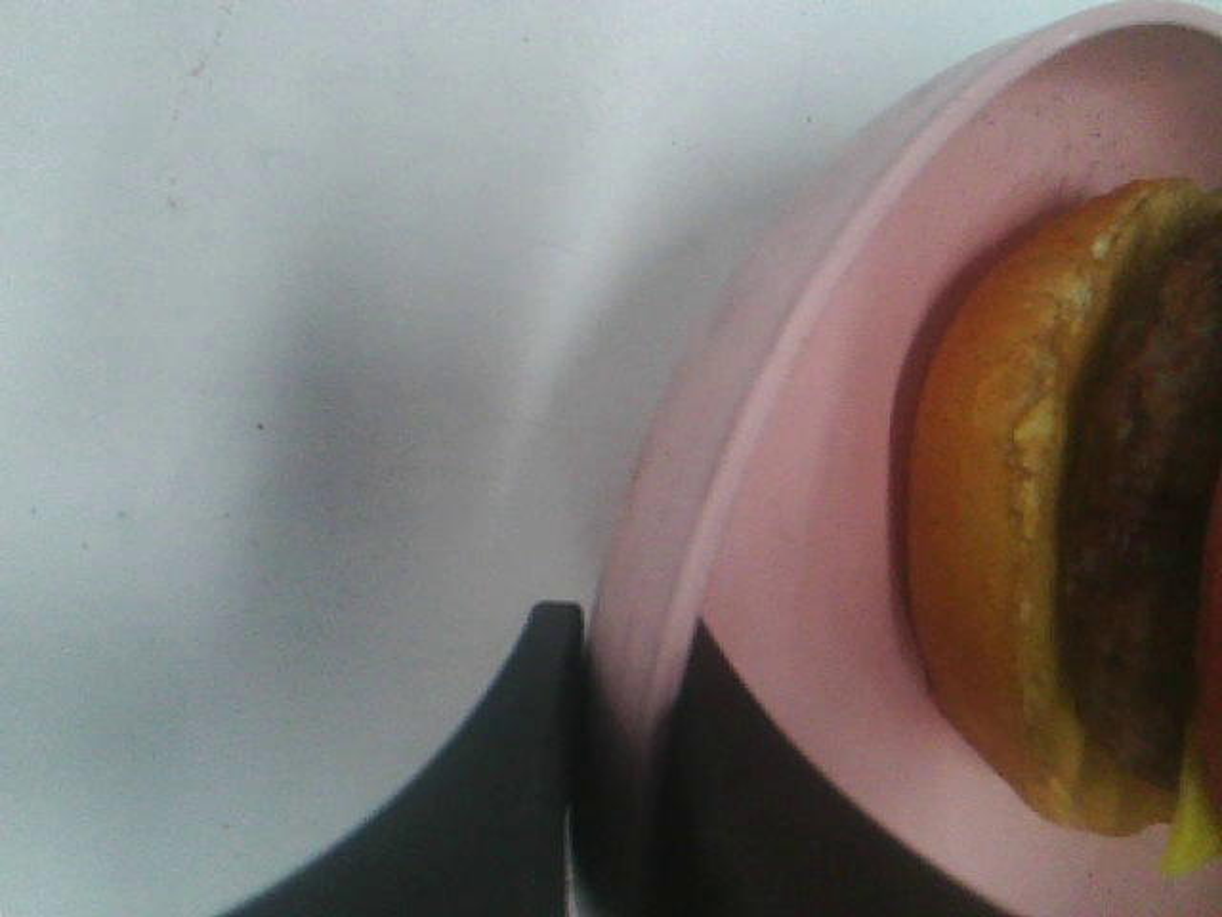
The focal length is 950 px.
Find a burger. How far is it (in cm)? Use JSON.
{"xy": [1070, 505], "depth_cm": 13.2}
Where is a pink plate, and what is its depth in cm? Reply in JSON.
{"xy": [802, 497], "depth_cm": 14.3}
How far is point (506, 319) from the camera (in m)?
0.18
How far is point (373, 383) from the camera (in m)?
0.17
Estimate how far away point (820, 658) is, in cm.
14.7
